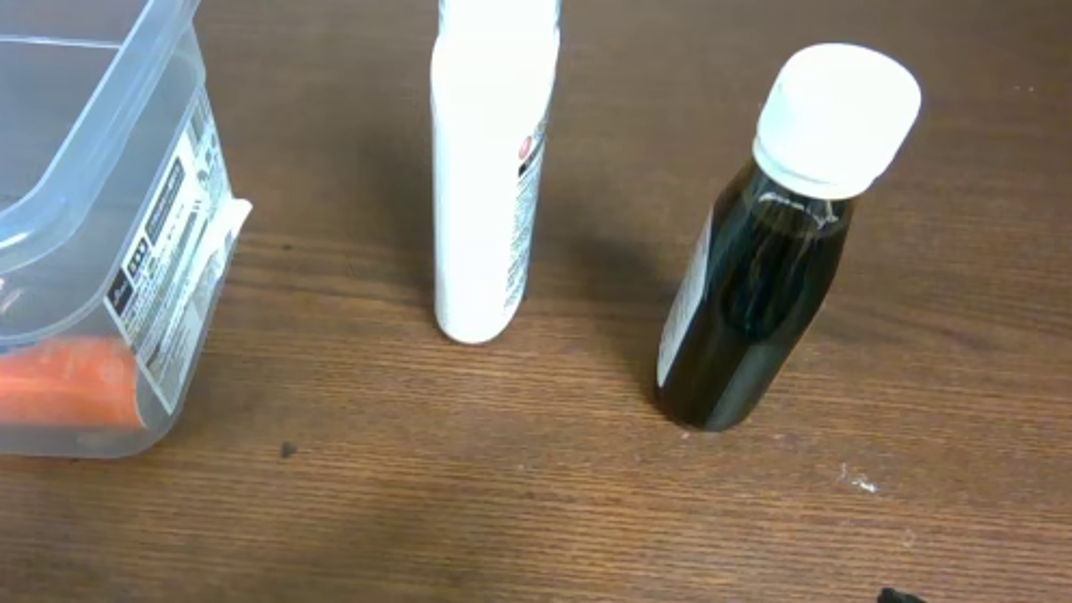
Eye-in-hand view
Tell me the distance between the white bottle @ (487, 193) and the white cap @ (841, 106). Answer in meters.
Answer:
It comes to 0.087 meters.
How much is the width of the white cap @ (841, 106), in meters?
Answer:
Around 0.030 meters, I'd say.
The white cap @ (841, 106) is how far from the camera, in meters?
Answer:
0.149 meters.
